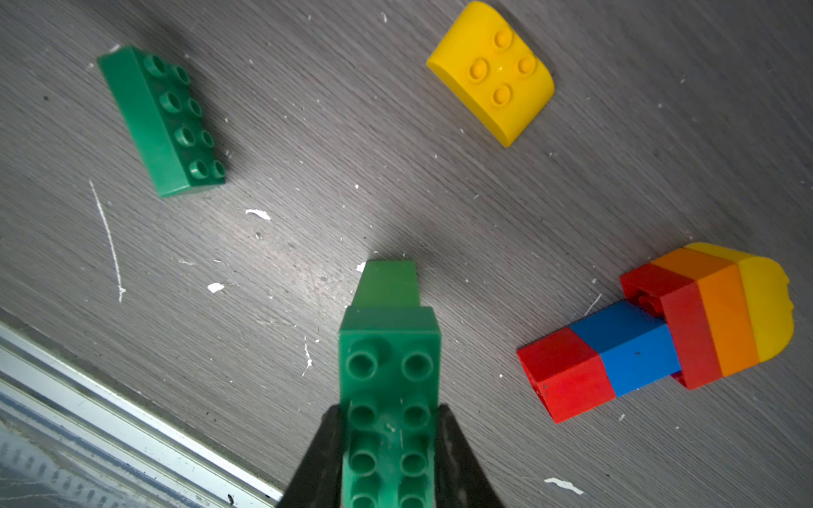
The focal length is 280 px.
> How far must the jaws travel forward to reach the level of the green lego brick near (162,113)? A rough figure will do.
4 inches.
> What would it take, sideways and vertically, for the arm to point at the green lego brick near (162,113)? A rough figure will do.
5 inches left; 3 inches up.
